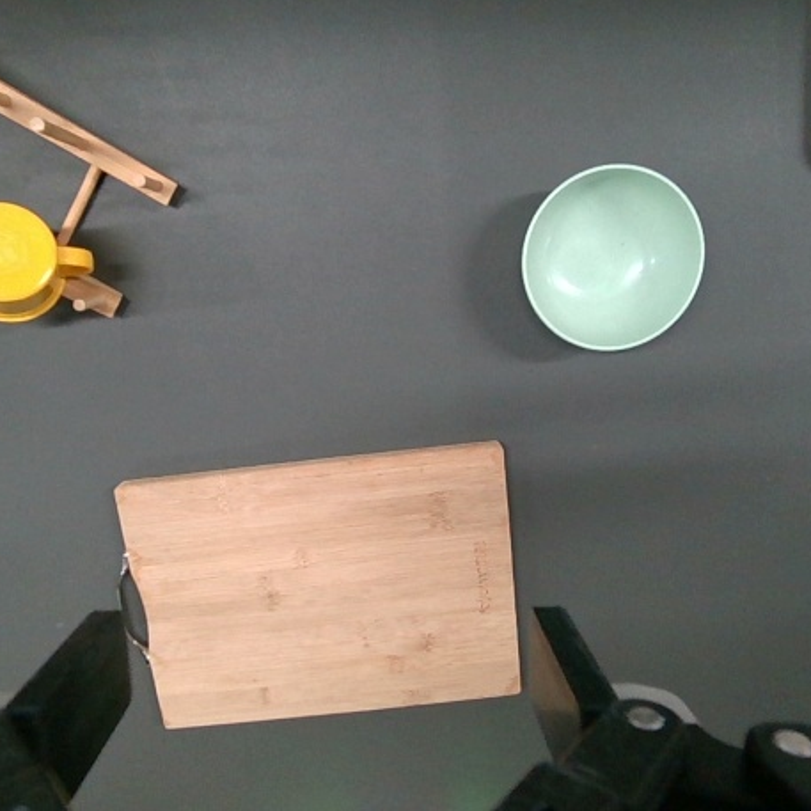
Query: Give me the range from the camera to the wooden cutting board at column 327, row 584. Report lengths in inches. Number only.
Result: 23.6
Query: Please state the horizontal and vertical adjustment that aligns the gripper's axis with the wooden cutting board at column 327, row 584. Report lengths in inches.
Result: left by 1.2; down by 5.6
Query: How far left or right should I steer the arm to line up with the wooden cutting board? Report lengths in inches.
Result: left by 1.2
